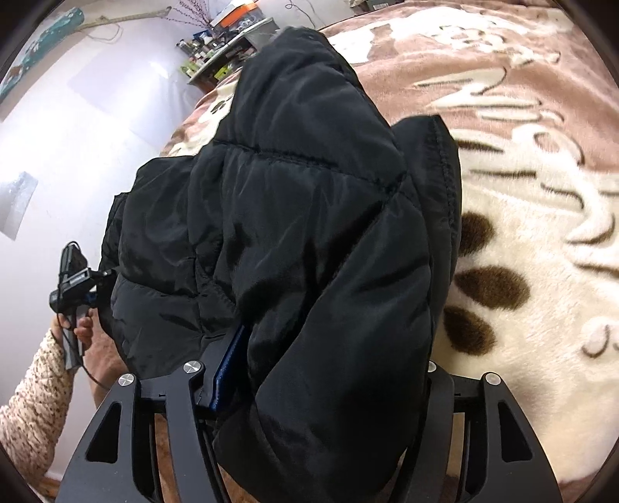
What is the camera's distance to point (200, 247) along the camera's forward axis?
0.13 m

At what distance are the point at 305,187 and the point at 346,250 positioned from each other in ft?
0.08

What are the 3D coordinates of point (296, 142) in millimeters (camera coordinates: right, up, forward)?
(-5, 43, 82)

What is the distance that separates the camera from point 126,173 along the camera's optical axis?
1168mm

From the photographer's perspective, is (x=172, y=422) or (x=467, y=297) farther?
(x=467, y=297)

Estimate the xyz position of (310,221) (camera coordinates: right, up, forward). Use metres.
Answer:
(0.000, 0.012, 0.075)

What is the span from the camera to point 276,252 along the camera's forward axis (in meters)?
0.08

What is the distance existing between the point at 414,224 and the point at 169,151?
0.93 metres

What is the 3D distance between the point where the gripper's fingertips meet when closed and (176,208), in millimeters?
129

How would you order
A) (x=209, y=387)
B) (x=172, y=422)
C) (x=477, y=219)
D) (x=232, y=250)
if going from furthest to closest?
(x=477, y=219)
(x=232, y=250)
(x=209, y=387)
(x=172, y=422)

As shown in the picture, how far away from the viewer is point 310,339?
67 mm

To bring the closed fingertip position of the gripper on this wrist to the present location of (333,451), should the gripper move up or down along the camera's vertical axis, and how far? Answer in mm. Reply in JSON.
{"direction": "down", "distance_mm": 21}

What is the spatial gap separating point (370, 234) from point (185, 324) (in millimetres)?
126

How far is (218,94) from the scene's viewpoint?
789 millimetres

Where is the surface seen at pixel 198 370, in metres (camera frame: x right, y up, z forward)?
(-0.040, -0.040, 0.072)

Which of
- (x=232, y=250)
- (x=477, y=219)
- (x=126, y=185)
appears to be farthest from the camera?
(x=126, y=185)

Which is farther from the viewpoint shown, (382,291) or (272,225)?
(272,225)

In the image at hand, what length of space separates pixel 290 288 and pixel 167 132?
191.3cm

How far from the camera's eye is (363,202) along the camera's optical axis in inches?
2.66

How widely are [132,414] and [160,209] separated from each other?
0.16 meters

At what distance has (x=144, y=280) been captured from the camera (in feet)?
0.49

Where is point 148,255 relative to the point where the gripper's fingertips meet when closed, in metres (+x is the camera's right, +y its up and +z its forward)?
(-0.118, 0.039, 0.017)

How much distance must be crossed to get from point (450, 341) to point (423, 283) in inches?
3.38

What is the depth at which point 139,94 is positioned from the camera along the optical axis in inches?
42.69

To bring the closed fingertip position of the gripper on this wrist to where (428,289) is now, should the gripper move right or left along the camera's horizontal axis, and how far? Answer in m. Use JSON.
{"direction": "right", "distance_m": 0.034}

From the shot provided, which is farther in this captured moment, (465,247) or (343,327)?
(465,247)

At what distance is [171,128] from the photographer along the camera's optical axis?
1.39 m
